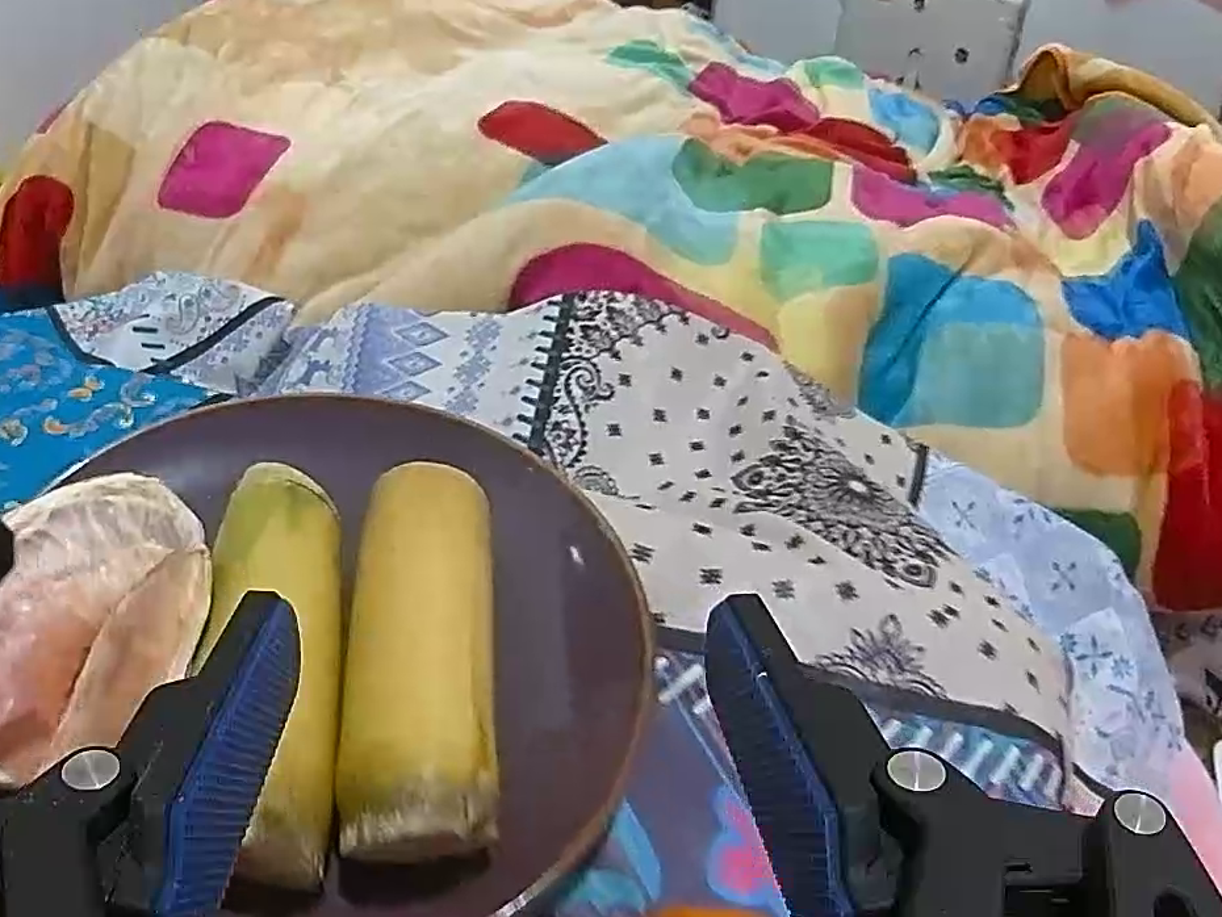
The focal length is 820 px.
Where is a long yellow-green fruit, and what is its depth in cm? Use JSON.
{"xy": [414, 714], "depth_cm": 16.1}
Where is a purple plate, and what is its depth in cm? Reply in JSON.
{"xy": [574, 624], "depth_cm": 20.7}
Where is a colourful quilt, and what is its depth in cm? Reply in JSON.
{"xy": [1057, 280], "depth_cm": 46.6}
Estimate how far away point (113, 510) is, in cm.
21.7
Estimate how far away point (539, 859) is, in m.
0.152
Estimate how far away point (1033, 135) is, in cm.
75.4
